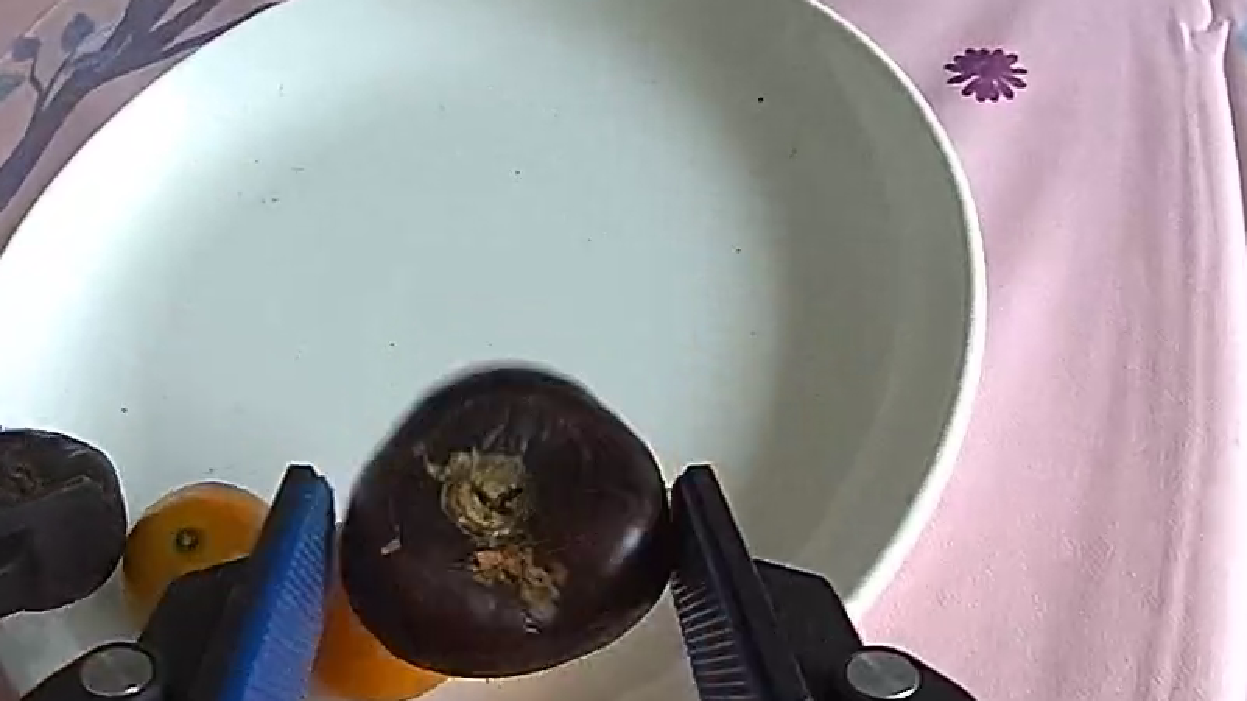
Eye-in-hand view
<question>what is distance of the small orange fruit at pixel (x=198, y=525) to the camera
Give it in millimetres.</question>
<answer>~173 millimeters.</answer>
